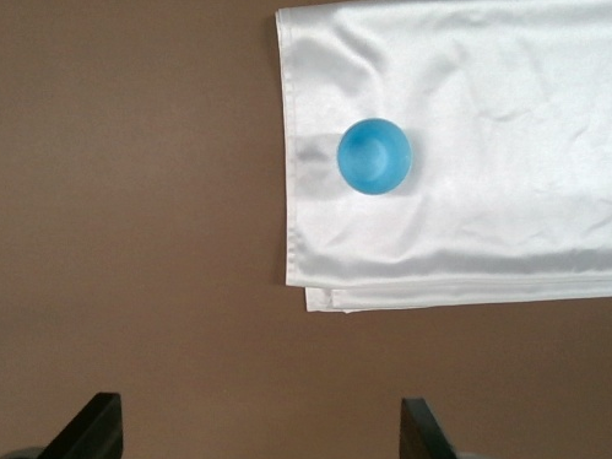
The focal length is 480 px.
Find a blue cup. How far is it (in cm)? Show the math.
Location: (374, 151)
Opposite edges: (348, 130), (400, 182)
Size in pixels = √((400 − 348)² + (182 − 130)²) = 74 px
Physical size ≈ 7.3 cm
Distance from the camera = focal length × physical size / size in pixels = 480 × 7.3 / 74 = 47.4 cm
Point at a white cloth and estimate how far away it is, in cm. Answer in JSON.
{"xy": [535, 100], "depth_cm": 54.0}
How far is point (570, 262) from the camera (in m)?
0.559
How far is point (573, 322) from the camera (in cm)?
57.7
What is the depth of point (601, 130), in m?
0.543
